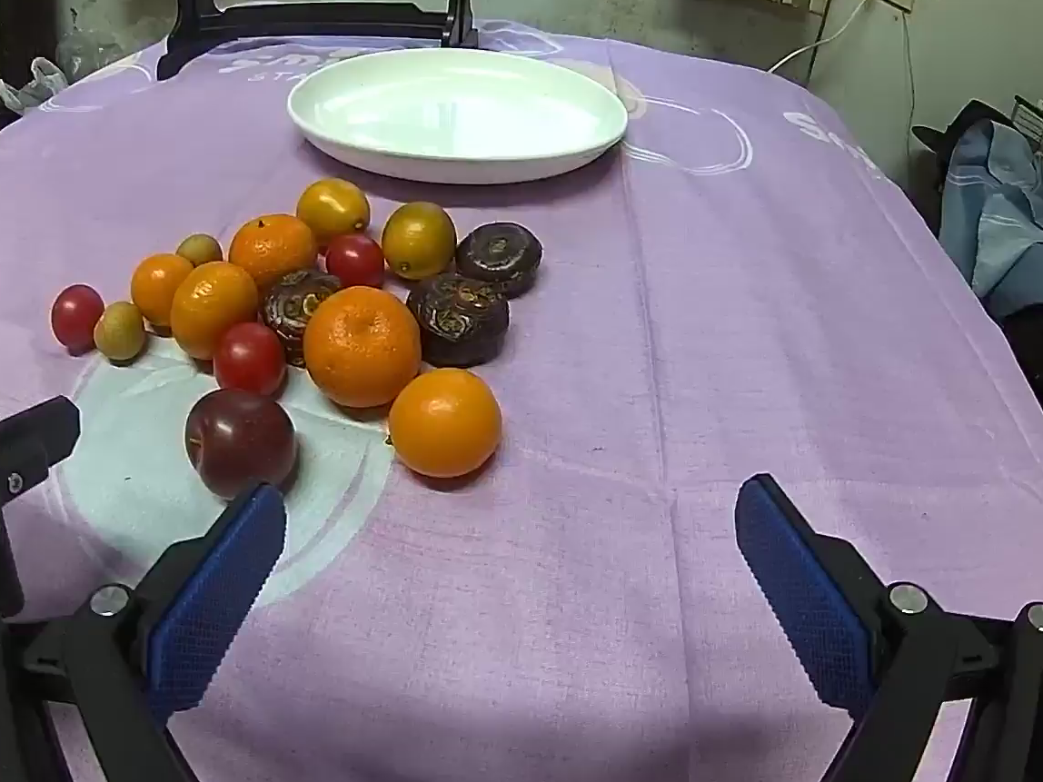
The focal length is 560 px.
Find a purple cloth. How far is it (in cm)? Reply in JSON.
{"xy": [542, 674], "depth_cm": 14.2}
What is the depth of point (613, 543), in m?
0.18
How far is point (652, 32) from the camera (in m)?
1.06
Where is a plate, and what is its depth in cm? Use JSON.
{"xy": [442, 116], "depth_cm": 42.7}
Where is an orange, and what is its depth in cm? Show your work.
Pixel: (361, 341)
Edge pixels: (361, 287), (361, 408)
Size in the image = 408 - 287 = 121 px
Real size: about 4.5 cm
Depth = focal length * real size / size in the image = 560 * 4.5 / 121 = 20.8 cm
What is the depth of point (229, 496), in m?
0.16
